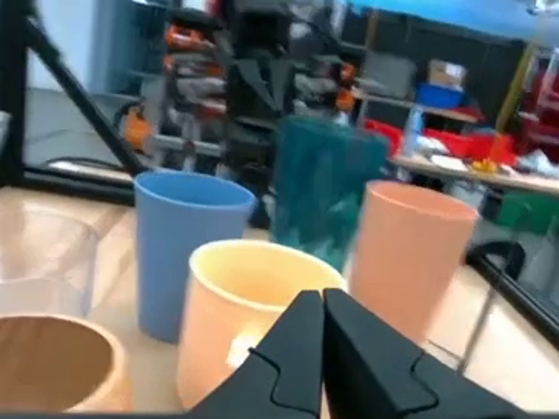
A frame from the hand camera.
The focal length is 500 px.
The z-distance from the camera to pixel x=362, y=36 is 181 in.
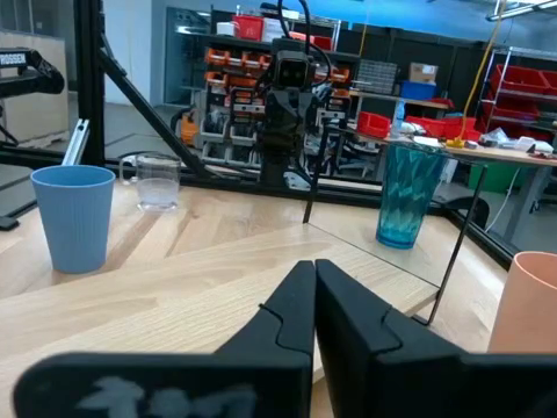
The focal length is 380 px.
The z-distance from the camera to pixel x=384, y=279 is 16 in.
